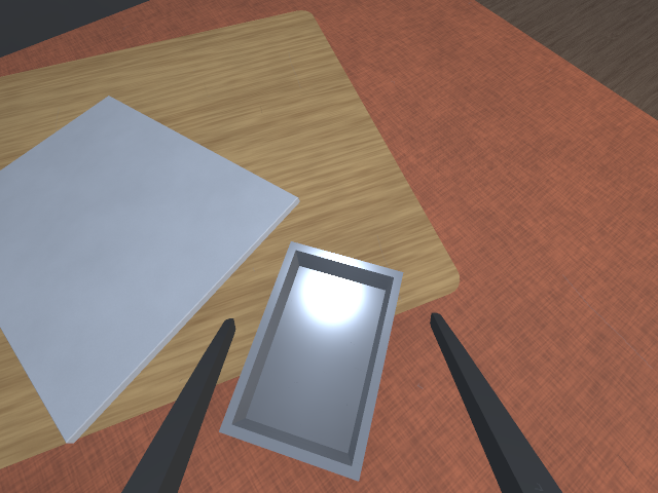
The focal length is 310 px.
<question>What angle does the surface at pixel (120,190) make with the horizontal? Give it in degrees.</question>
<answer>13 deg</answer>
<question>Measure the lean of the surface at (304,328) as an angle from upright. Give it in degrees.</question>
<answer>90 deg</answer>
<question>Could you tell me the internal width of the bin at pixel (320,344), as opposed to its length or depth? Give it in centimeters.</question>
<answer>6.9 centimetres</answer>
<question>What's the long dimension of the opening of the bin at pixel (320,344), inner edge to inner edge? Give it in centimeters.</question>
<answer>10.9 centimetres</answer>
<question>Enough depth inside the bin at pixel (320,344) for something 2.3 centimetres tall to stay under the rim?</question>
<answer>yes</answer>
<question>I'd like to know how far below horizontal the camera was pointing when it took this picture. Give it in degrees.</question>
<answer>67 deg</answer>
